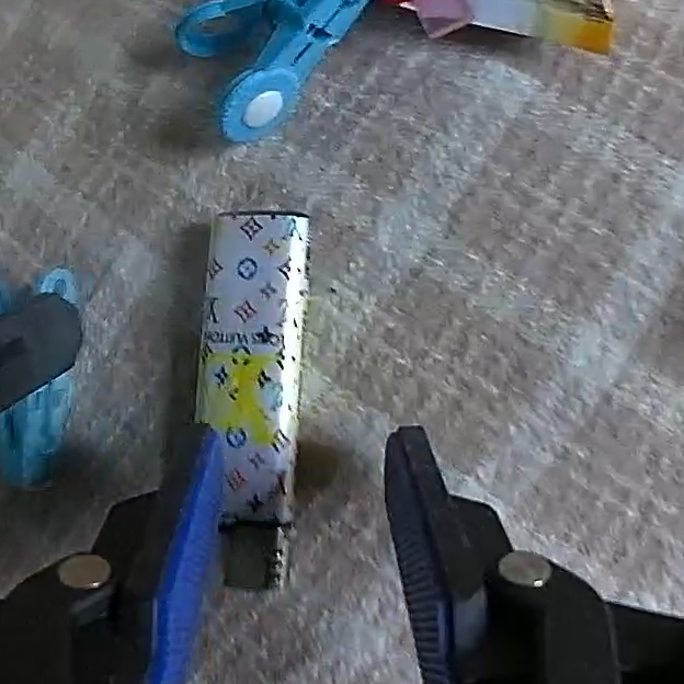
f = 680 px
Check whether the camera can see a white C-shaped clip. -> no
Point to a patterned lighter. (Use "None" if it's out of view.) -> x=252, y=361
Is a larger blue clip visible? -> yes
